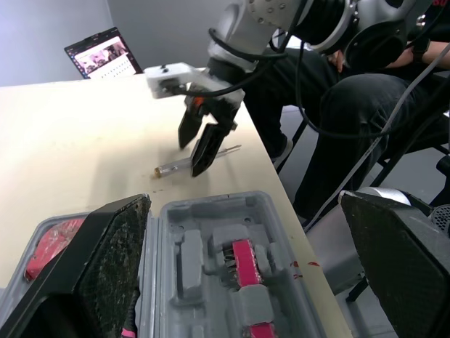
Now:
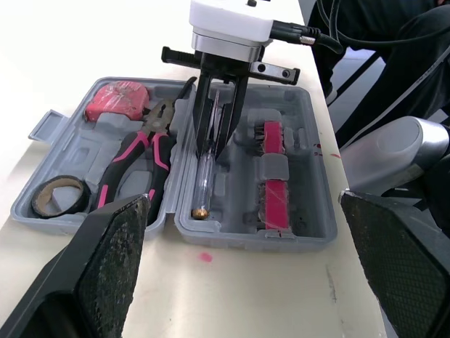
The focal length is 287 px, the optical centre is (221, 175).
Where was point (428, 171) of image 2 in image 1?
hidden
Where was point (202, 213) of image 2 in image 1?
out of view
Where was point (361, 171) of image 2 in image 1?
[336, 249]
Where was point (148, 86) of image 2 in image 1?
hidden
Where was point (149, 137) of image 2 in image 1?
hidden
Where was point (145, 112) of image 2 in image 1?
hidden
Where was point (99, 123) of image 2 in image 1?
hidden
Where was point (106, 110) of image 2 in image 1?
hidden
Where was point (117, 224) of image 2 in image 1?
on the gripper
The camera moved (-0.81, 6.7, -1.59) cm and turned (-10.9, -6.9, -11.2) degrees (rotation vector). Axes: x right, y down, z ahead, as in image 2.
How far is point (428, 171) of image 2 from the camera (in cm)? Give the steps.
In image 1: hidden, so can't triangulate
Depth ~ 36.7 cm
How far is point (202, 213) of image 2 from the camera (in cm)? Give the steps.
In image 1: out of view, so can't triangulate
Depth ~ 21.3 cm
